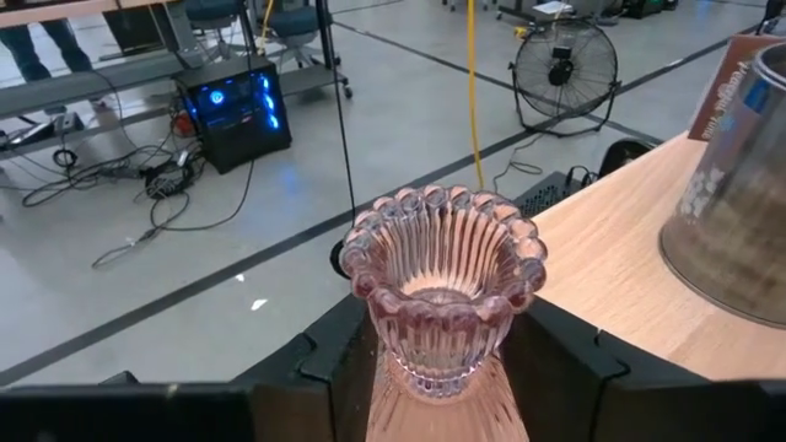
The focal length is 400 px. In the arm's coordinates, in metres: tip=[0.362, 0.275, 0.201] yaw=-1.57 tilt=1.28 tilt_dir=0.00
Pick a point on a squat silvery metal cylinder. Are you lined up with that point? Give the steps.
Squat silvery metal cylinder: pixel (725, 228)
Spot straight below the gripper: (432, 294)
Error right in the image ~ 0.120 m
Error up in the image ~ 0.048 m
Image right, in the arm's axes = (cos(yaw), sin(yaw)) = (cos(-1.57), sin(-1.57)) = (0.001, -1.000)
Image up, in the arm's axes = (-sin(yaw), cos(yaw)) = (1.000, 0.001)
Move = error right * image right + error up * image up = 0.120 * (0.001, -1.000) + 0.048 * (1.000, 0.001) = (0.048, -0.120) m
New position = tip + move = (0.362, 0.275) + (0.048, -0.120) = (0.410, 0.155) m
Distance to move = sqrt(0.048**2 + (-0.120)**2) = 0.129 m
Lined up (within 0.02 m)? 0.129 >= 0.02, so no
